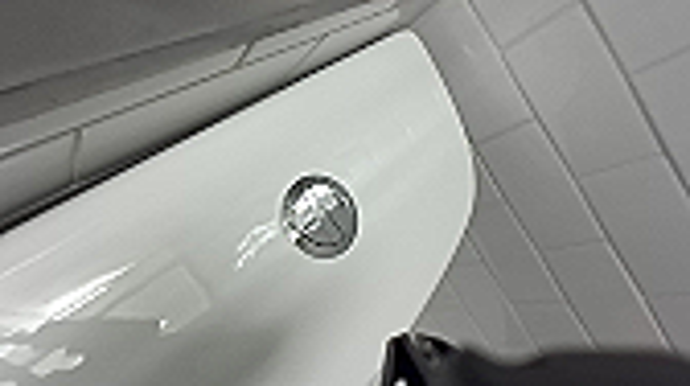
From the lens, the button at (x=318, y=215) is about 10 in away.
From the lens, the surface at (x=75, y=322) is about 6 in away.
From the surface at (x=195, y=342) to the button at (x=318, y=215) it is 4 in.
The depth of the surface at (x=375, y=297) is 10 in.
The real-world distance between the surface at (x=232, y=121) and the surface at (x=375, y=297) is approximately 6 in.
